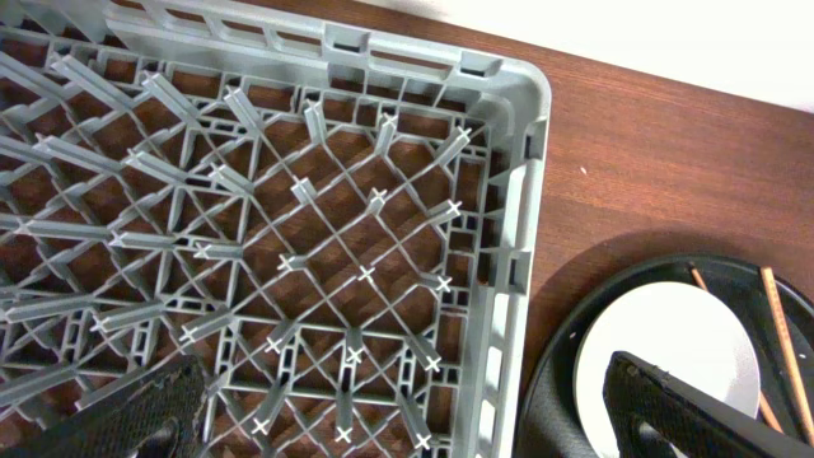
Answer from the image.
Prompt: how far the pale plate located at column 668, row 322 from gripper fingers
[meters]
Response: approx 0.393 meters

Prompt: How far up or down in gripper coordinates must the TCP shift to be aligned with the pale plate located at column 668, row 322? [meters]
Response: down 0.180 meters

